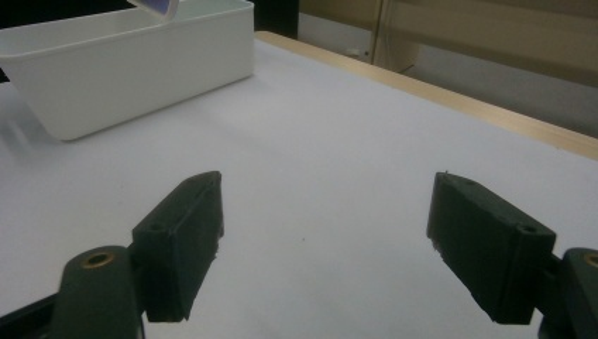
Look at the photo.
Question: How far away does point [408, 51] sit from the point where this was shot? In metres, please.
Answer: 2.036 metres

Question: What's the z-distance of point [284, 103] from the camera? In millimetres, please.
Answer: 388 millimetres

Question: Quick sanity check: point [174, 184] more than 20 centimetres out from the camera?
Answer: yes

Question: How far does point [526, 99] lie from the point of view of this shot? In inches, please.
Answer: 70.8 inches

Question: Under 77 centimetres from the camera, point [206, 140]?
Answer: yes

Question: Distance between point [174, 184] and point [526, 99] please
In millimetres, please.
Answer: 2155 millimetres

